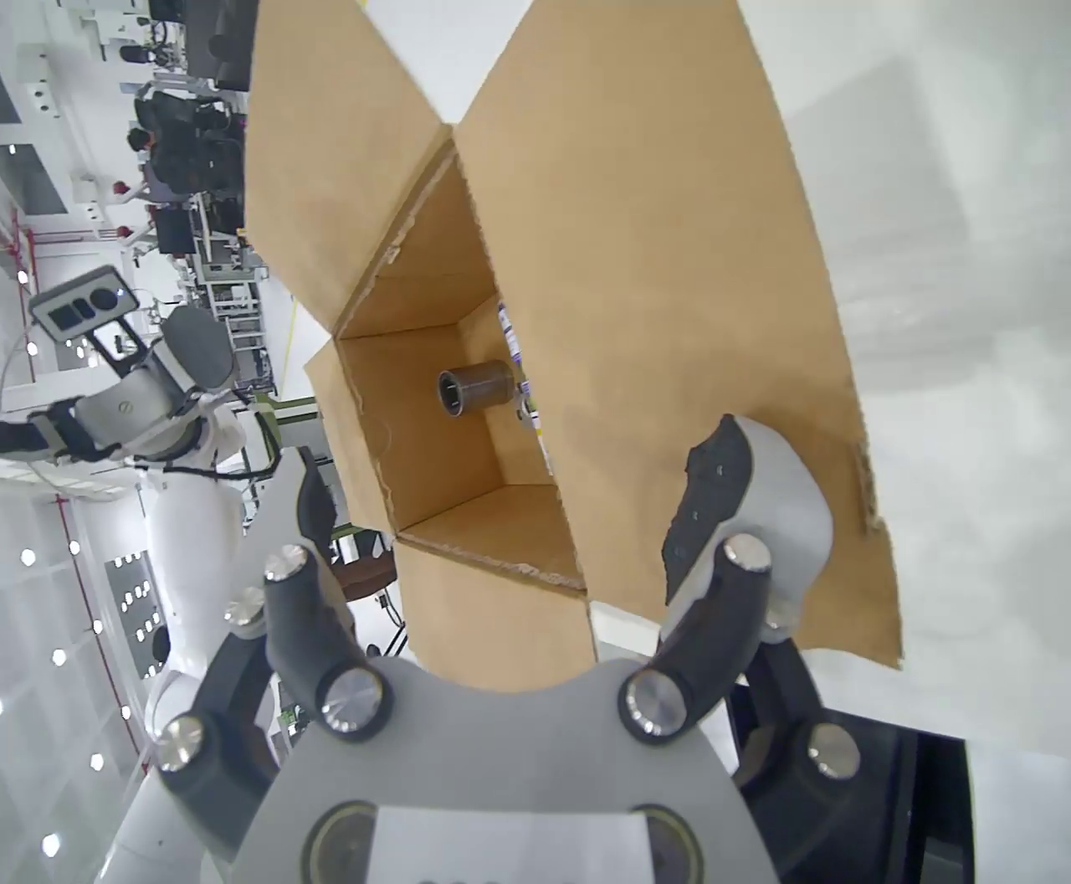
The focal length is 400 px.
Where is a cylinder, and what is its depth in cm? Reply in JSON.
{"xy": [485, 385], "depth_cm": 41.8}
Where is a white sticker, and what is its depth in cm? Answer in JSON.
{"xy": [418, 845], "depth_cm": 4.3}
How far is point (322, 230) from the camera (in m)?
0.277
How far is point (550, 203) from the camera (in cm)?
14.7
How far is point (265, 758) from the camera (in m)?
0.064
